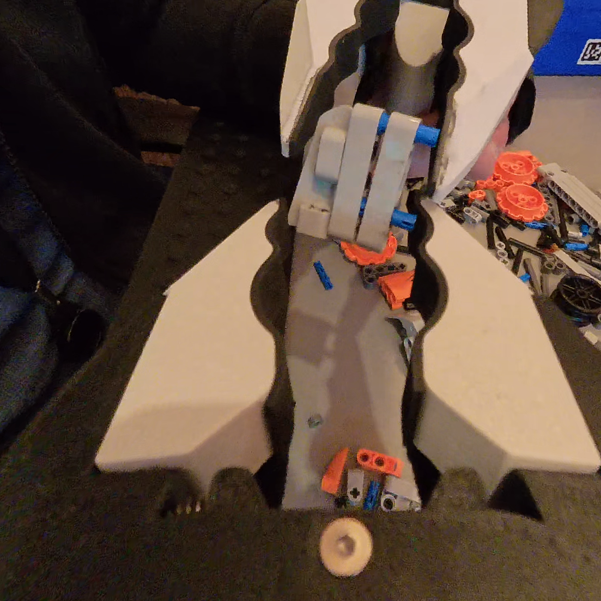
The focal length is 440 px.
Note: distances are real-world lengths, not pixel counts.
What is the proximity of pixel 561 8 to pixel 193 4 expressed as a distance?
0.938ft

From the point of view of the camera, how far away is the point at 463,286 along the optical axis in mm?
91

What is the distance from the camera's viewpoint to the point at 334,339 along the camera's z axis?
0.917 feet

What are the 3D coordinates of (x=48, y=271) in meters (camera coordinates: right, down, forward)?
(-0.138, -0.020, 0.264)

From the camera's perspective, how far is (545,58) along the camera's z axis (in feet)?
1.428

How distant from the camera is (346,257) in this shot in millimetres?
314

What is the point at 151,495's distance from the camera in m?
0.064

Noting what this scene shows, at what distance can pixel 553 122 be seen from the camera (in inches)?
15.86

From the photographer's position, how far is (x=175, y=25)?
330 millimetres

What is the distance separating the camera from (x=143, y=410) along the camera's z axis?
7.5 cm

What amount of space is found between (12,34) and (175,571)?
27.2cm

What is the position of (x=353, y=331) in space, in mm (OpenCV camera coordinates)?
(37, 17, 282)

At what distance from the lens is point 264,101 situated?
346 mm

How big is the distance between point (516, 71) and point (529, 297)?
0.257 feet

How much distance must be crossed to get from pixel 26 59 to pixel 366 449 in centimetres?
26.1

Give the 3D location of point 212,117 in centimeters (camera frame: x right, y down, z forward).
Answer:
(-7.5, -16.6, 38.4)
